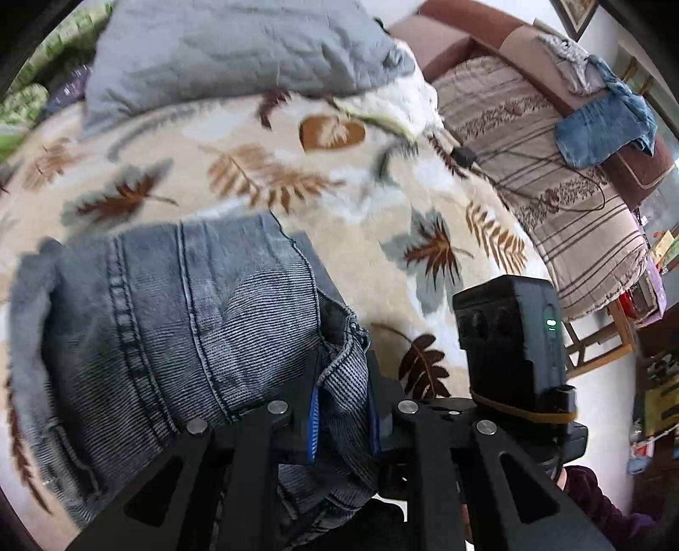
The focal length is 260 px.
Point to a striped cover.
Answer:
(551, 169)

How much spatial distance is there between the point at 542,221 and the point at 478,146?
9.54 inches

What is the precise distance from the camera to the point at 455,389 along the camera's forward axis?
0.714 ft

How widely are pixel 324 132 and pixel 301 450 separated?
0.430 meters

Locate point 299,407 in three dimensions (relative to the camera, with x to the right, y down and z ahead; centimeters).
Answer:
(-1.3, 3.9, 8.1)

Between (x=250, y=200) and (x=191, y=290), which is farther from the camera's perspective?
(x=250, y=200)

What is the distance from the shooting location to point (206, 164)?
0.255 meters

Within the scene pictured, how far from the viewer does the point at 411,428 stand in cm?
7.0

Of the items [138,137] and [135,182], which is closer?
[135,182]

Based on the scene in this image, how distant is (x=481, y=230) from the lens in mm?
369

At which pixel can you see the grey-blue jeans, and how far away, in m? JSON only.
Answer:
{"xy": [169, 339], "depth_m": 0.121}

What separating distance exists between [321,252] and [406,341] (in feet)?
0.364

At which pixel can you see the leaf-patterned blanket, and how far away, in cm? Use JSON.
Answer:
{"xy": [297, 178], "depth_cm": 28.0}

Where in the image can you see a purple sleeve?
[602, 507]

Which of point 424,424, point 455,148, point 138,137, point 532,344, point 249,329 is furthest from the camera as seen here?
point 455,148

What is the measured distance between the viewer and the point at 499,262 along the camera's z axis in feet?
1.140

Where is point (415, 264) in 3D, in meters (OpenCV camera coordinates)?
(0.083, -0.029, 0.273)

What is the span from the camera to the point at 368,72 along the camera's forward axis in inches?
14.68

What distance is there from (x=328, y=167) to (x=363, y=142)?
0.428ft

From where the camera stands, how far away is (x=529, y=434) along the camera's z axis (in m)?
0.081

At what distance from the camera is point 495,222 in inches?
15.45

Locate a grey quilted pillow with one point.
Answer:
(238,50)
